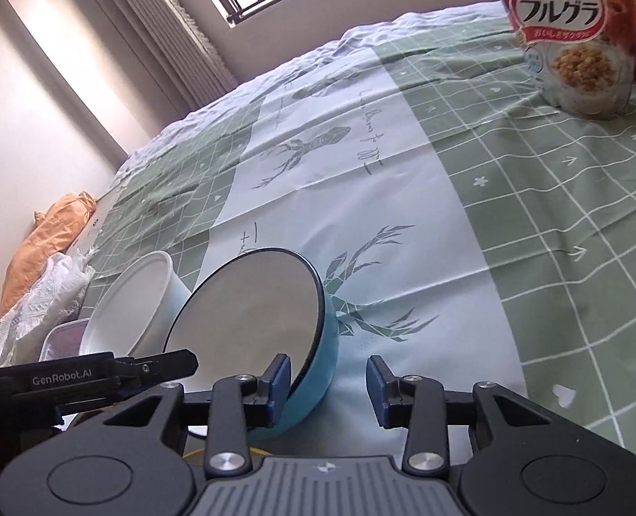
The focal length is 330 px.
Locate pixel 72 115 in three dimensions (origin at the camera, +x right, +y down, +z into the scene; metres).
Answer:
(-1.287, -0.776, 1.314)

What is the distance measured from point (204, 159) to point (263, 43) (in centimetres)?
156.2

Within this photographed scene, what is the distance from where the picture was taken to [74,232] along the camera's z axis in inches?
38.87

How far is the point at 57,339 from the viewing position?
395 mm

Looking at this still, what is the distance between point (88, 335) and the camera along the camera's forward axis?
0.294 metres

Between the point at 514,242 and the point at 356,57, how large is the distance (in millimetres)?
687

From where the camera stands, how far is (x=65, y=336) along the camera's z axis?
0.402 metres

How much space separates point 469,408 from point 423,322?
13.9 cm

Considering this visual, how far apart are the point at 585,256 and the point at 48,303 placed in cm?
80.0

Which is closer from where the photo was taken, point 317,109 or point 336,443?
point 336,443

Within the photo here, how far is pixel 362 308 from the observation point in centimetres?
25.2

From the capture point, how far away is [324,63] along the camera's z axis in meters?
0.802

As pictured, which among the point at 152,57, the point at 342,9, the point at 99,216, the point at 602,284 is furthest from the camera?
the point at 152,57

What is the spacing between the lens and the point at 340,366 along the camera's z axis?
0.227 meters

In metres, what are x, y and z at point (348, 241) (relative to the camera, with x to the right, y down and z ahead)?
(0.028, -0.016, 0.307)

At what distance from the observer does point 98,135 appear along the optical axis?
1449 mm

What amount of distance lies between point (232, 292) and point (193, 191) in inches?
17.00

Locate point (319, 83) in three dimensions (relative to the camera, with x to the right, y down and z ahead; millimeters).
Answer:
(1, -389, 681)

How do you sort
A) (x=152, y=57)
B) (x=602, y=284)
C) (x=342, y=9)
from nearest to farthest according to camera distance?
(x=602, y=284), (x=342, y=9), (x=152, y=57)

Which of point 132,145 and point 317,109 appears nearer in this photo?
point 317,109

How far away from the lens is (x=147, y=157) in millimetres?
1161

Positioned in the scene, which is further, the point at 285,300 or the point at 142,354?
the point at 142,354

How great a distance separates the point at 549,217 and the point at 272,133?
49.7 centimetres
